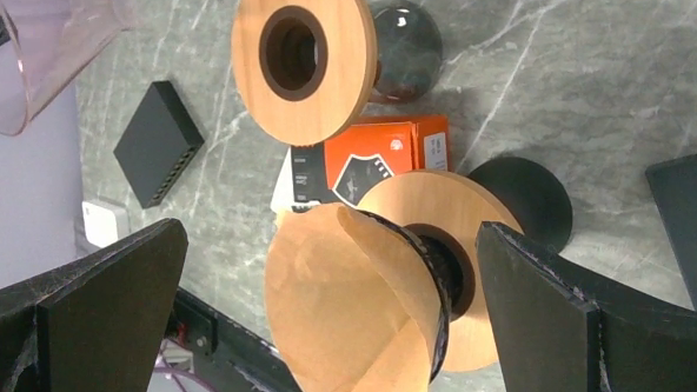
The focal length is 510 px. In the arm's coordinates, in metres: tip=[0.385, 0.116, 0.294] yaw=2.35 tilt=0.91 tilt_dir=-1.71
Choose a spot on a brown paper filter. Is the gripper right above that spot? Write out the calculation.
Brown paper filter: pixel (353, 304)
Going straight down, the gripper lands at: (589, 132)
Error right in the image ~ -0.071 m
Error up in the image ~ -0.083 m
Image right, in the arm's axes = (cos(yaw), sin(yaw)) = (cos(2.35), sin(2.35)) = (-0.703, 0.711)
Image up, in the arm's axes = (-sin(yaw), cos(yaw)) = (-0.711, -0.703)
Move = error right * image right + error up * image up = -0.071 * (-0.703, 0.711) + (-0.083) * (-0.711, -0.703) = (0.109, 0.008) m
Goal = tip + move = (0.385, 0.116) + (0.109, 0.008) = (0.494, 0.124) m
Length of the move = sqrt(0.109**2 + 0.008**2) = 0.109 m
Lined up (within 0.02 m)? 0.109 >= 0.02, so no
